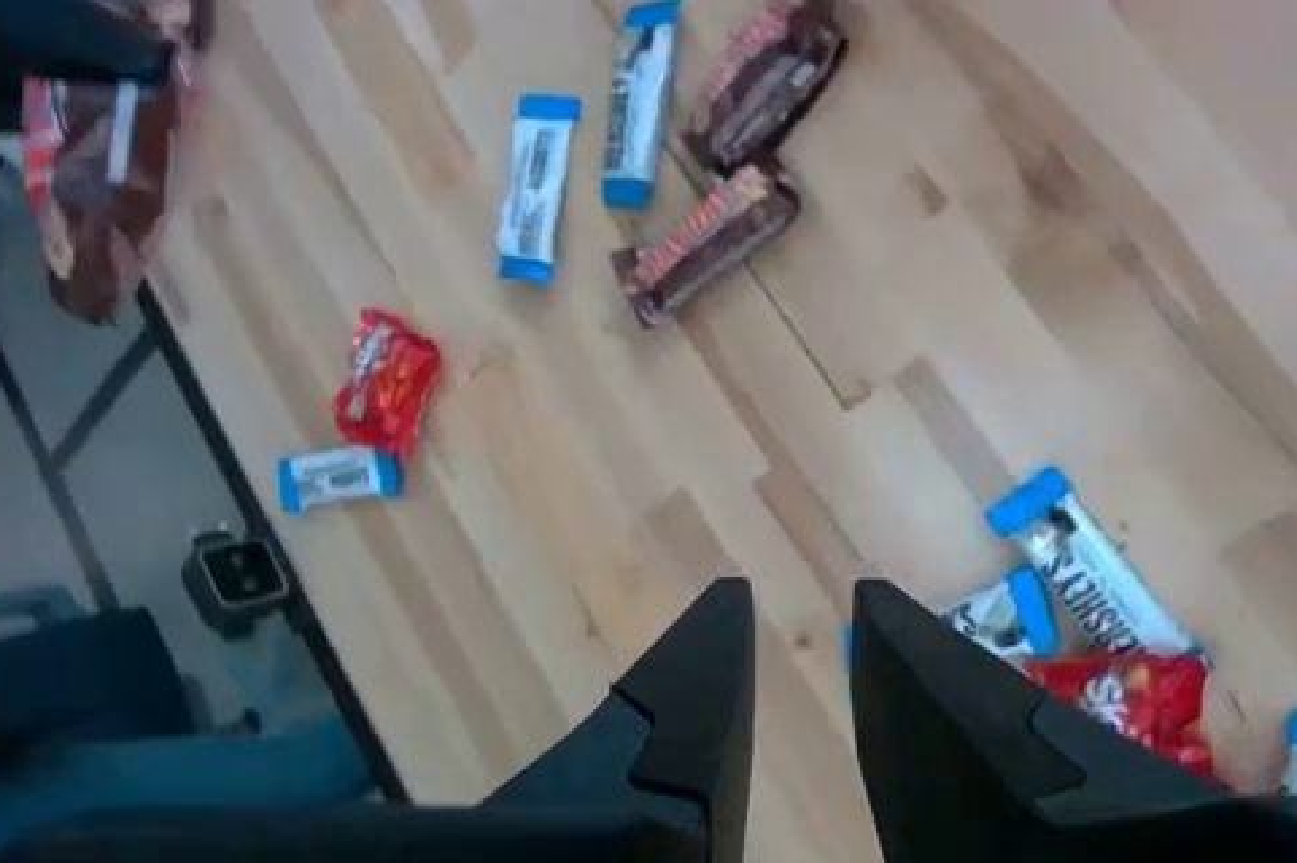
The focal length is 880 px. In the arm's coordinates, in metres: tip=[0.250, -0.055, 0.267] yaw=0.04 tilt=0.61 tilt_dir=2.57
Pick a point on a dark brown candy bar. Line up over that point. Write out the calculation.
Dark brown candy bar: pixel (750, 206)
Where the gripper would land: (1106, 512)
Error right in the picture ≈ -0.142 m
Error up in the picture ≈ 0.131 m
Picture right, in the arm's axes = (cos(yaw), sin(yaw)) = (cos(0.04), sin(0.04)) = (0.999, 0.040)
Picture up, in the arm's axes = (-sin(yaw), cos(yaw)) = (-0.040, 0.999)
Move = error right × picture right + error up × picture up = -0.142 × (0.999, 0.040) + 0.131 × (-0.040, 0.999) = (-0.147, 0.125) m
Goal = tip + move = (0.250, -0.055) + (-0.147, 0.125) = (0.103, 0.070) m
Length of the move = √((-0.147)² + 0.125²) = 0.193 m
Lined up before the move (within 0.02 m)? 0.193 ≥ 0.02, so no
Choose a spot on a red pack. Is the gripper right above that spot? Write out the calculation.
Red pack: pixel (397, 360)
Where the gripper would land: (1106, 512)
Error right in the picture ≈ -0.362 m
Error up in the picture ≈ 0.076 m
Picture right, in the arm's axes = (cos(yaw), sin(yaw)) = (cos(0.04), sin(0.04)) = (0.999, 0.040)
Picture up, in the arm's axes = (-sin(yaw), cos(yaw)) = (-0.040, 0.999)
Move = error right × picture right + error up × picture up = -0.362 × (0.999, 0.040) + 0.076 × (-0.040, 0.999) = (-0.365, 0.061) m
Goal = tip + move = (0.250, -0.055) + (-0.365, 0.061) = (-0.115, 0.006) m
Length of the move = √((-0.365)² + 0.061²) = 0.370 m
Lined up (within 0.02 m)? 0.370 ≥ 0.02, so no
